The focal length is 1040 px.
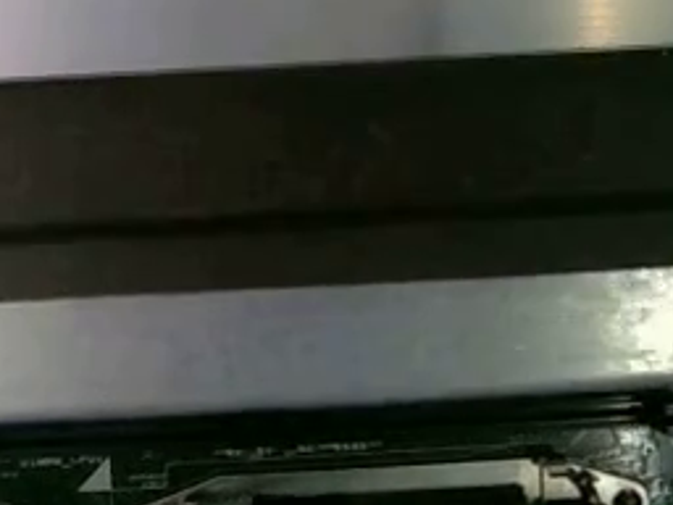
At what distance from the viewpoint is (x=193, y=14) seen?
9.02 inches

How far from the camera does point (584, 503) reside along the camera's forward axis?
0.695ft

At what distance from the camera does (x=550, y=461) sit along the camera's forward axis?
8.36 inches

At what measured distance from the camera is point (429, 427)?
21.0 cm

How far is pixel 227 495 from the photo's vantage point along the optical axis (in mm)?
207

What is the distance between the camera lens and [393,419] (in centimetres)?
20.9

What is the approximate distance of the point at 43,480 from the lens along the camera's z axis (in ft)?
0.67
